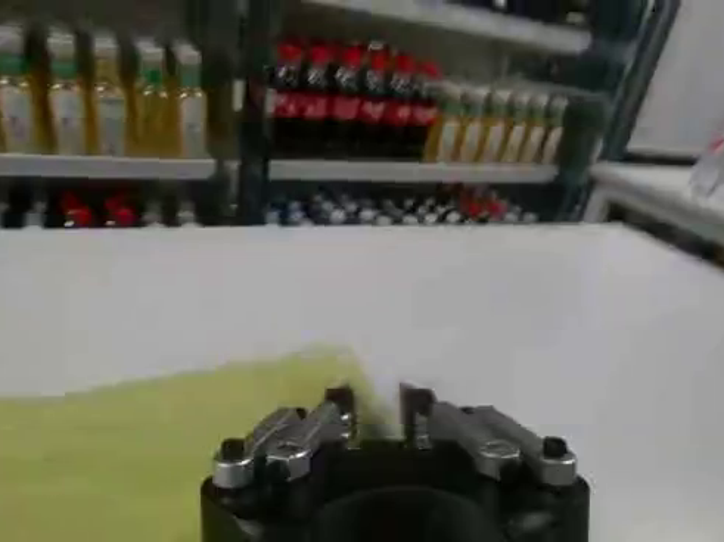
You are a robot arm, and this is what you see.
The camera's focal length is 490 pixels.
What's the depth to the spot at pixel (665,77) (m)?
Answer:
2.374 m, roughly.
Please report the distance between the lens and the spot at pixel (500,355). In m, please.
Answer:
Looks like 0.403 m.
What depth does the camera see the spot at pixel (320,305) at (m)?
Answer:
Close to 0.425 m.
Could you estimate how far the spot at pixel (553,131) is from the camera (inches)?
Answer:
Its depth is about 53.7 in.
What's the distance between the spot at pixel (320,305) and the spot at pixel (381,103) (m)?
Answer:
Best guess: 0.797 m.
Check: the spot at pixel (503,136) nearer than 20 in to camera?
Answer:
No
